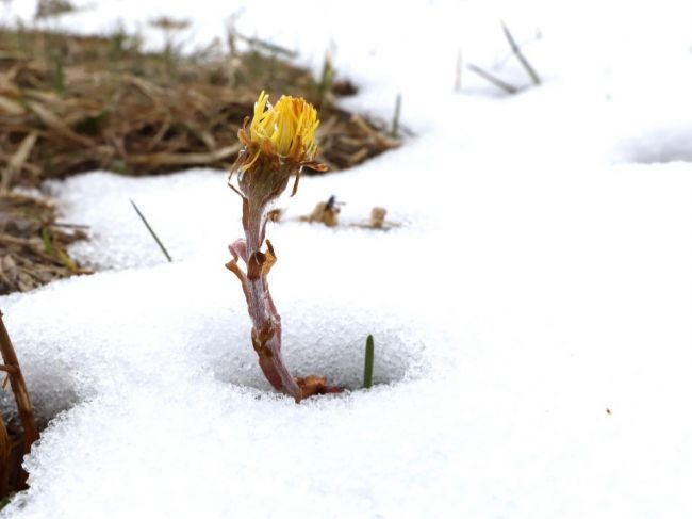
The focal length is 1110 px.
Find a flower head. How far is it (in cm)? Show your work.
Position in the image: (282, 130)
Opposite edges: (239, 133), (316, 129)
Size in the image = √((316 - 239)² + (133 - 129)²) = 77 px
Actual size ≈ 1.8 cm
Distance from the camera = focal length · actual size / size in the image = 1110 · 1.8 / 77 = 25.9 cm
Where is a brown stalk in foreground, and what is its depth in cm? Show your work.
Position in the image: (258, 192)
Opposite edges: (266, 96), (275, 388)
Size in the image = √((275 - 266)² + (388 - 96)²) = 292 px
Actual size ≈ 7.0 cm
Distance from the camera = focal length · actual size / size in the image = 1110 · 7.0 / 292 = 26.6 cm
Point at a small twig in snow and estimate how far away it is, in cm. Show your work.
Position in the image: (151, 230)
Opposite edges: (130, 198), (170, 261)
Size in the image = √((170 - 130)² + (261 - 198)²) = 75 px
Actual size ≈ 2.4 cm
Distance from the camera = focal length · actual size / size in the image = 1110 · 2.4 / 75 = 35.5 cm
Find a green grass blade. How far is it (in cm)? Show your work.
Position in the image: (368, 361)
Opposite edges: (366, 388), (371, 335)
Size in the image = √((371 - 366)² + (388 - 335)²) = 53 px
Actual size ≈ 1.4 cm
Distance from the camera = focal length · actual size / size in the image = 1110 · 1.4 / 53 = 29.3 cm
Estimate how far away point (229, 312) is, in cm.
31.6
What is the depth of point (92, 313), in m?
0.315
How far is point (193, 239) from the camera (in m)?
0.388
